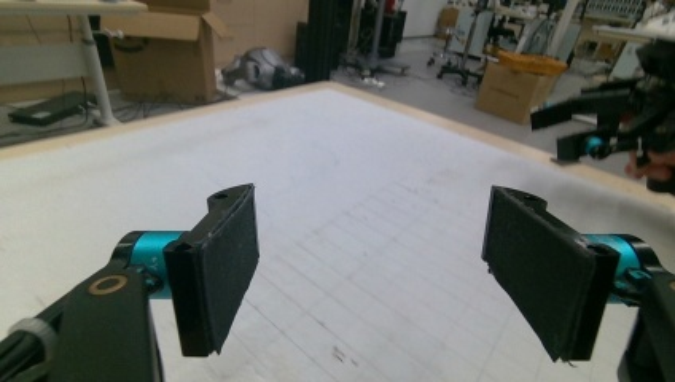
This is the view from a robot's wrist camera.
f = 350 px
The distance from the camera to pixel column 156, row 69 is 198.7 centimetres.
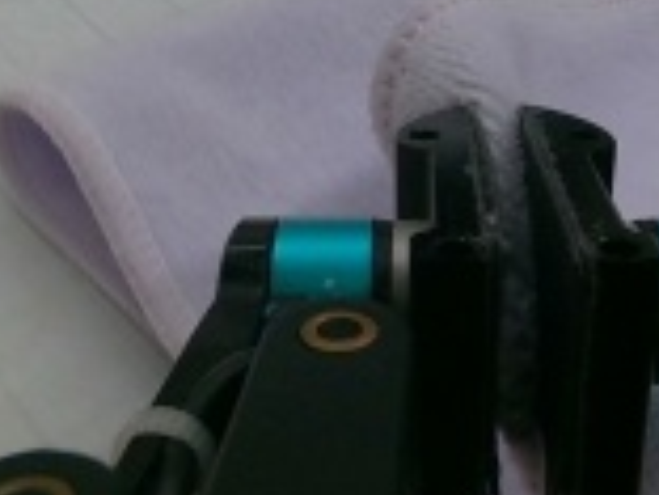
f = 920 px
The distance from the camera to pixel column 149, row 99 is 17.8 centimetres.
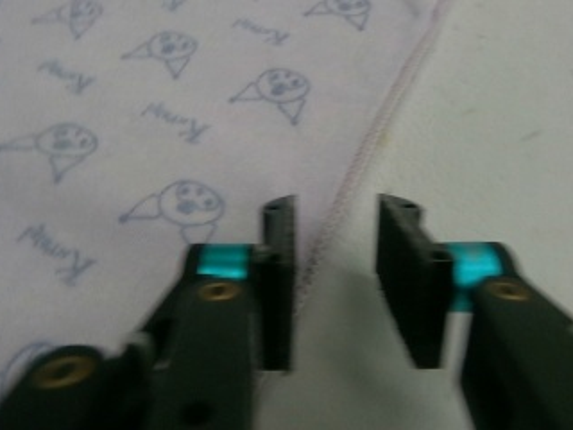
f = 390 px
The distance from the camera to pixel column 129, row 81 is 14.9 centimetres.
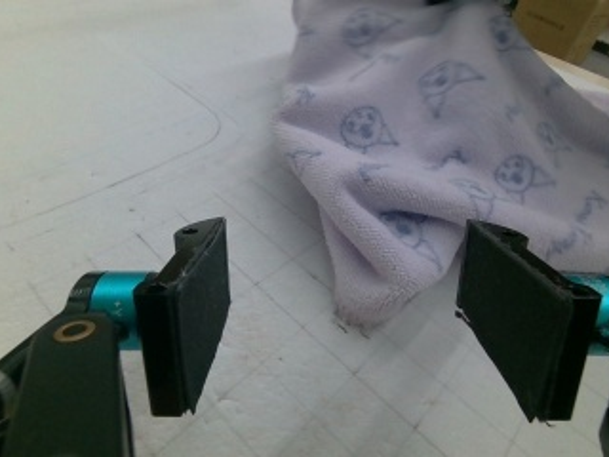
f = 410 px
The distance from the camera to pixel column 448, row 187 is 16.0 centimetres.
